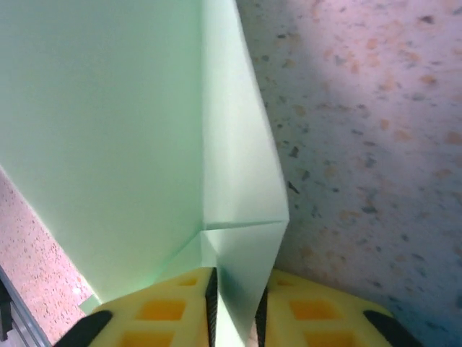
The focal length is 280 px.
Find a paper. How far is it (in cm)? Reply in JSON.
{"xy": [108, 129], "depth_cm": 9.0}
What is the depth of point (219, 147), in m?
0.089
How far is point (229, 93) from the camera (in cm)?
8.2
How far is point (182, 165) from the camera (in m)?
0.096
